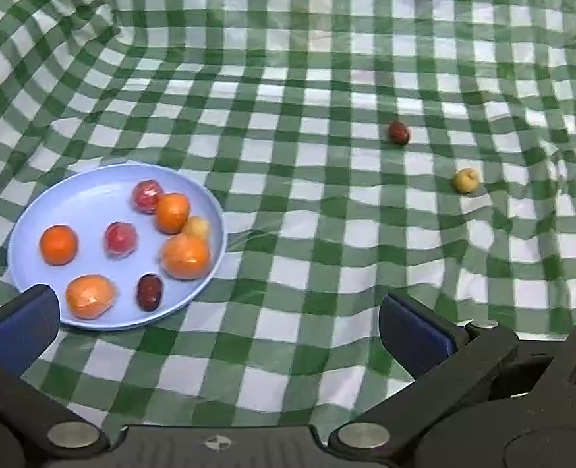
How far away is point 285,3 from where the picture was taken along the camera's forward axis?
662 millimetres

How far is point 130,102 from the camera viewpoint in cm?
60.6

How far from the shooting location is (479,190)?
1.701ft

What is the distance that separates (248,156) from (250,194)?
0.062 metres

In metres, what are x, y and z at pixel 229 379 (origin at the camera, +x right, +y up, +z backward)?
(-0.042, -0.109, -0.357)

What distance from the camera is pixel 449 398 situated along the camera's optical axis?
0.072 meters

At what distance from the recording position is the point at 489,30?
2.131ft

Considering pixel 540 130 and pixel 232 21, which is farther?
pixel 232 21

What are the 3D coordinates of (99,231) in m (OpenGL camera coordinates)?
(-0.180, 0.001, -0.452)

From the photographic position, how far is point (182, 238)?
0.412 metres

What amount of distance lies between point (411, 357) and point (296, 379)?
25.7 centimetres

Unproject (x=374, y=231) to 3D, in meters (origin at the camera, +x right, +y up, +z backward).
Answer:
(0.085, 0.002, -0.478)

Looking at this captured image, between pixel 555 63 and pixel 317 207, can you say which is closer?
pixel 317 207

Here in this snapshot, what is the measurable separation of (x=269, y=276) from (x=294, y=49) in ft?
1.283

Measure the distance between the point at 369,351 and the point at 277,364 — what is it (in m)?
0.070

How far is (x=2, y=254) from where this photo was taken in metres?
0.425

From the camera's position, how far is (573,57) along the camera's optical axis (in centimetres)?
62.1

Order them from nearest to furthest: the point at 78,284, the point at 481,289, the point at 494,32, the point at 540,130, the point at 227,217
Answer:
the point at 78,284 → the point at 481,289 → the point at 227,217 → the point at 540,130 → the point at 494,32

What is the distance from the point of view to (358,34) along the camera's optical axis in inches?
26.47

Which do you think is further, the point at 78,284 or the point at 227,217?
the point at 227,217

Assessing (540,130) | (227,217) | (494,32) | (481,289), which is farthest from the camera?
(494,32)

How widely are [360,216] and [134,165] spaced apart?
0.237 m

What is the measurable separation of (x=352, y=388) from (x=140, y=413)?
0.153 metres
